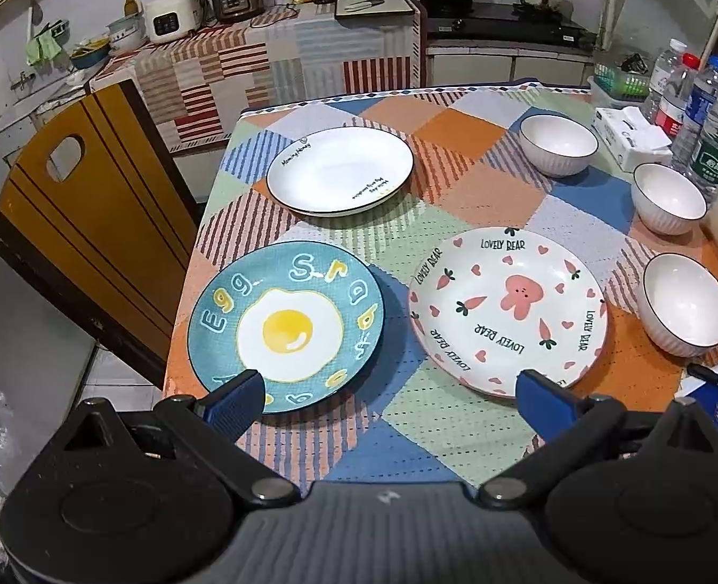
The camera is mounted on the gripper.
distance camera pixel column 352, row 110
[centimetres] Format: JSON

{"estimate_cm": 68}

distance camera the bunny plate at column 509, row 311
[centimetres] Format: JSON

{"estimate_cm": 38}

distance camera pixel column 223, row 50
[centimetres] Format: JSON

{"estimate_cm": 120}

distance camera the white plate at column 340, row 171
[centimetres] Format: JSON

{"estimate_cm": 55}

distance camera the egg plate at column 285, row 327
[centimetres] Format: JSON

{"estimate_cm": 40}

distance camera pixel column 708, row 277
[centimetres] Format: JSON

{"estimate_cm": 31}

